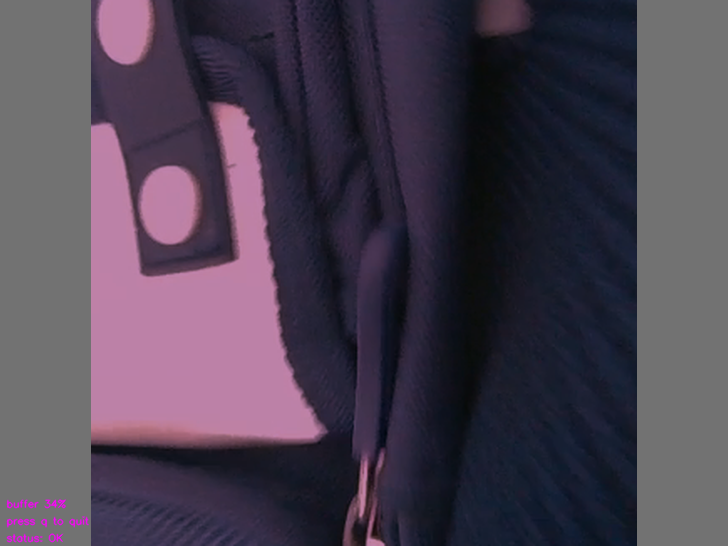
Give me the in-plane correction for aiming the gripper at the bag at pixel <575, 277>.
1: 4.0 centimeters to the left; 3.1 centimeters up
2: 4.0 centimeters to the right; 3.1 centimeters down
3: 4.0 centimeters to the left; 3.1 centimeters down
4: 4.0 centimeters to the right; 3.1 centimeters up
4
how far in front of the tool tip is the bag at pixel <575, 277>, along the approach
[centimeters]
0.8 centimeters
